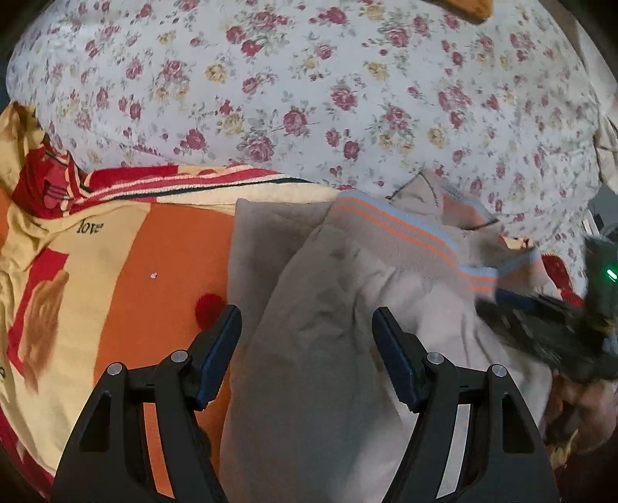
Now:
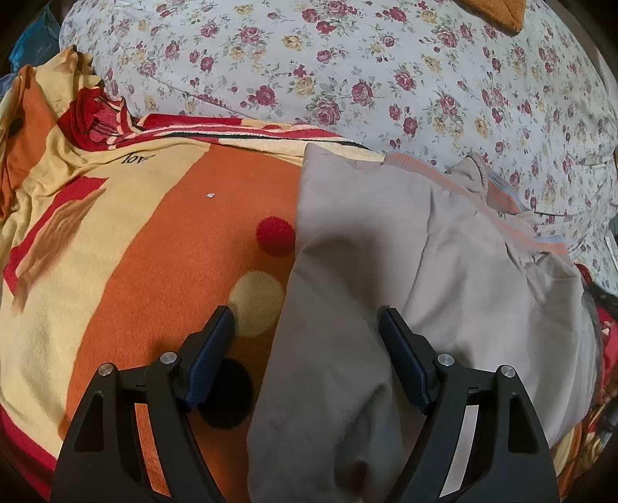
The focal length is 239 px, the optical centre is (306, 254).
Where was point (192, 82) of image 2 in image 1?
[125, 133]
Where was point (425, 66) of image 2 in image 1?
[369, 76]
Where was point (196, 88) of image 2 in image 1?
[130, 138]
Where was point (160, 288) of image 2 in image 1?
hidden
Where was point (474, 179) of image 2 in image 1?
[426, 201]
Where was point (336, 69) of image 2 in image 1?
[264, 98]
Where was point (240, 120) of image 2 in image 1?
[176, 167]
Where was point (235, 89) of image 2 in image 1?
[165, 136]
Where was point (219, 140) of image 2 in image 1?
[157, 199]
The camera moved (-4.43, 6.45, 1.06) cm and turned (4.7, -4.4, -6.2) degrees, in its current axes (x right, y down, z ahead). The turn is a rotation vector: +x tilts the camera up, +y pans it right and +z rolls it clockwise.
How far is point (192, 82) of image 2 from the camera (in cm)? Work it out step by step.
Match in image 1: (125, 133)
Lens distortion: too large to triangulate
Depth by eye: about 21.9 cm
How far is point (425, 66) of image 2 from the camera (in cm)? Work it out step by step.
Match in image 1: (369, 76)
Lens distortion: too large to triangulate
Depth by eye: about 20.0 cm
